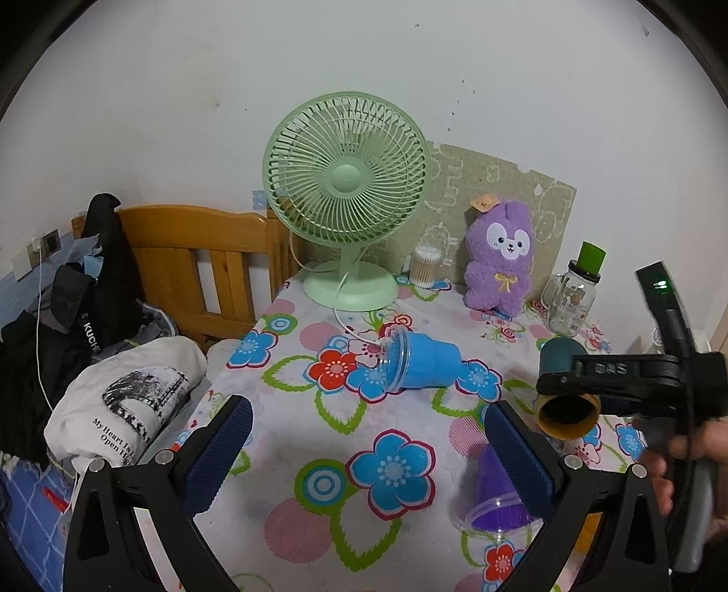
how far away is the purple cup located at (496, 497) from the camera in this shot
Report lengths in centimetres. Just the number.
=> 15.9
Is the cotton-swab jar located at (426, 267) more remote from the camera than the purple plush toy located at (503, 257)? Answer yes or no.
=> Yes
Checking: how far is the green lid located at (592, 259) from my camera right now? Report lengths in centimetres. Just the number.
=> 37.8
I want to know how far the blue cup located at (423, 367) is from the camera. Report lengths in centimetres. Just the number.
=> 29.3
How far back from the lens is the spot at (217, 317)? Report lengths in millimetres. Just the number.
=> 690
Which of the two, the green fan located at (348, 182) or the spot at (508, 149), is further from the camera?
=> spot at (508, 149)
